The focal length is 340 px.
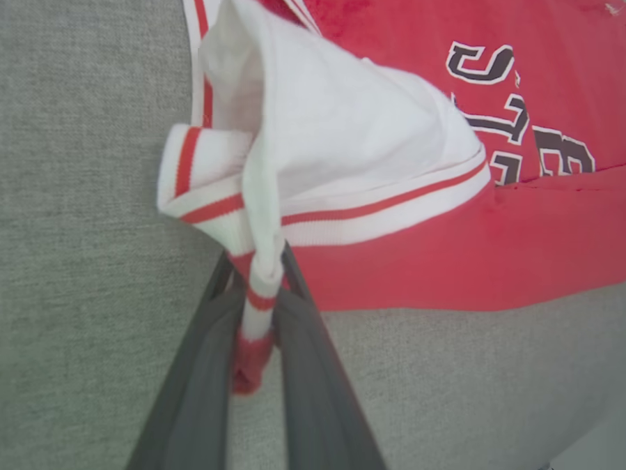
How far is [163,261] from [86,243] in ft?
0.086

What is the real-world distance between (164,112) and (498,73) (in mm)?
193

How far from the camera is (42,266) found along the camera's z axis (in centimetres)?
10.2

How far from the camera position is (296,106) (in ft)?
0.274

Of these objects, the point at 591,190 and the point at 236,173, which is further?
the point at 591,190

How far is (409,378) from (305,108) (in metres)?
0.147

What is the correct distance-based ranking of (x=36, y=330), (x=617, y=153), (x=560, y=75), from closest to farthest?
(x=36, y=330) < (x=560, y=75) < (x=617, y=153)

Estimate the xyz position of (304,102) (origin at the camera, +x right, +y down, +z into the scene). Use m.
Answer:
(-0.002, -0.033, 0.085)

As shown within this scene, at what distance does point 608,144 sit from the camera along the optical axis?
10.87 inches

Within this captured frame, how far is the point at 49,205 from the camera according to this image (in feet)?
0.341

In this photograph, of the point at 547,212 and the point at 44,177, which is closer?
the point at 44,177

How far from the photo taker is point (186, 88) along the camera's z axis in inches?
5.04

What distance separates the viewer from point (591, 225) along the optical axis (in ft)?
0.816

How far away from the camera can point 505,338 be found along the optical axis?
0.704 feet

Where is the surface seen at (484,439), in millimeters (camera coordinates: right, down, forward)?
(100, 119, 213)

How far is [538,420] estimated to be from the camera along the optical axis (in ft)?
0.796

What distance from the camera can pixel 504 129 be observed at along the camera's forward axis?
20.8 cm

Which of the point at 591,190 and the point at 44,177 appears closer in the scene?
the point at 44,177

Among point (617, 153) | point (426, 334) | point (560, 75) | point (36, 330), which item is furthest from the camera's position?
point (617, 153)

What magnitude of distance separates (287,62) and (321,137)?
0.066ft

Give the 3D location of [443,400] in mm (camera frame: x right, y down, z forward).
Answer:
(68, 87, 191)

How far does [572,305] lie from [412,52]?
0.660ft

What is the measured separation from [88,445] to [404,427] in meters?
0.142
